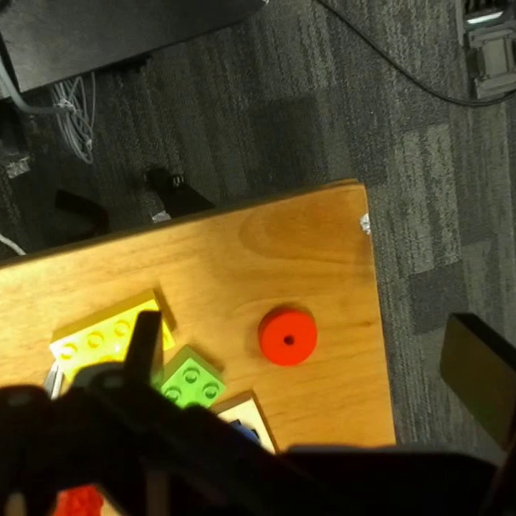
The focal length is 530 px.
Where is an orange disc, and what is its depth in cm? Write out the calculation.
Location: (288, 332)
Opposite edges: (259, 337), (317, 337)
Size in pixels = 317 − 259 = 58 px
True size ≈ 3.7 cm
Depth = focal length × true size / size in pixels = 530 × 3.7 / 58 = 33.8 cm
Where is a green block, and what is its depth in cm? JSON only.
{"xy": [193, 385], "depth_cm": 30.8}
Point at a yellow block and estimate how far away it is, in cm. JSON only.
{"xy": [91, 342], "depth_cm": 29.3}
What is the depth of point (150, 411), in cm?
10.2
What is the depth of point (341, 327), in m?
0.34
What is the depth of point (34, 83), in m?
0.32
